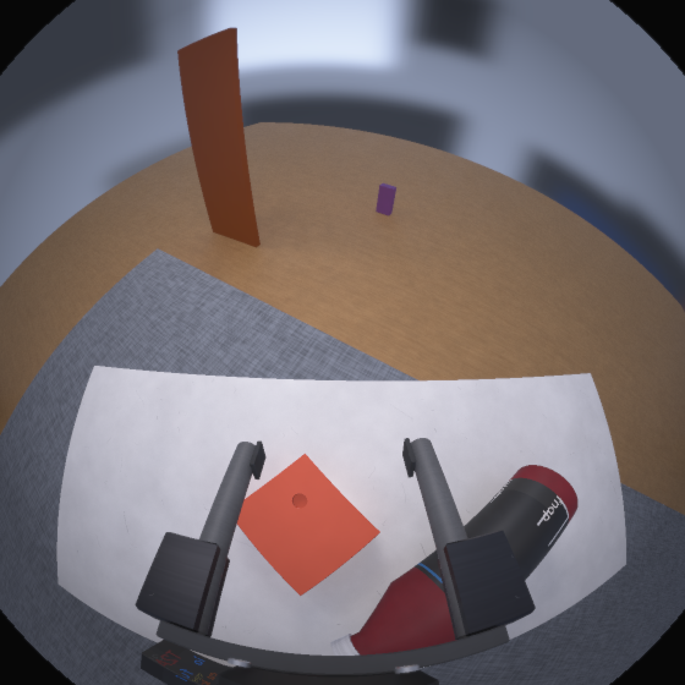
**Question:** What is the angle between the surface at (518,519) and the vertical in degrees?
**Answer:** 53

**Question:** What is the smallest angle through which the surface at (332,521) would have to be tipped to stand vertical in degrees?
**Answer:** 90

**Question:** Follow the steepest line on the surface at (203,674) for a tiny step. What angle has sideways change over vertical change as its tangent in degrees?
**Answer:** 0

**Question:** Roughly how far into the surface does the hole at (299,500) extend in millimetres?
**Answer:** 4

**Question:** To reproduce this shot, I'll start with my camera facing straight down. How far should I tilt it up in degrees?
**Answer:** 34

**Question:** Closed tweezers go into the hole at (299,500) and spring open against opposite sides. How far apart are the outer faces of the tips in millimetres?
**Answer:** 10

